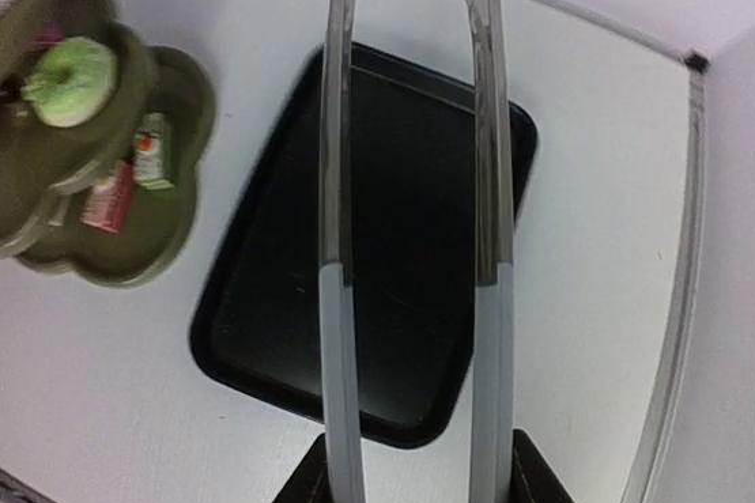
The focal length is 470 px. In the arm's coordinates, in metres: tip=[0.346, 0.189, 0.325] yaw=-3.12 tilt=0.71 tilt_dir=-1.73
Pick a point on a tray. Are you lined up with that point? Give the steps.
Tray: pixel (255, 337)
Going straight down, the gripper lands at: (369, 360)
Error right in the image ~ -0.104 m
Error up in the image ~ 0.019 m
Image right, in the arm's axes = (cos(yaw), sin(yaw)) = (cos(-3.12), sin(-3.12)) = (-1.000, -0.022)
Image up, in the arm's axes = (-sin(yaw), cos(yaw)) = (0.022, -1.000)
Move = error right * image right + error up * image up = -0.104 * (-1.000, -0.022) + 0.019 * (0.022, -1.000) = (0.104, -0.017) m
New position = tip + move = (0.346, 0.189) + (0.104, -0.017) = (0.450, 0.172) m
Distance to move = sqrt(0.104**2 + (-0.017)**2) = 0.105 m
Lined up (within 0.02 m)? 0.105 >= 0.02, so no
